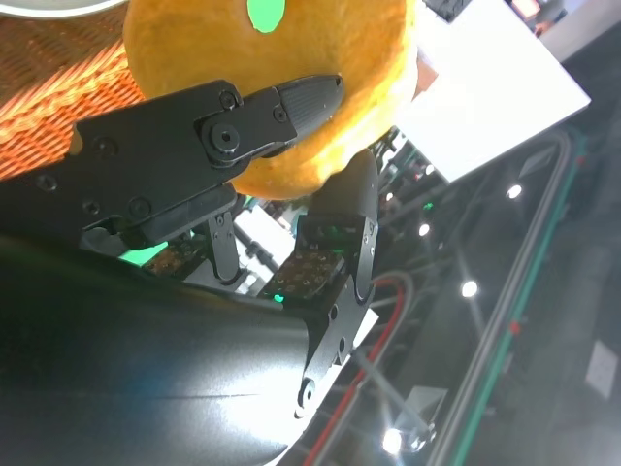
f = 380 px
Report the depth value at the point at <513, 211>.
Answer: 413 centimeters
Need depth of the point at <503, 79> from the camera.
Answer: 220 centimeters
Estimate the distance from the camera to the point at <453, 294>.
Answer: 396 centimeters
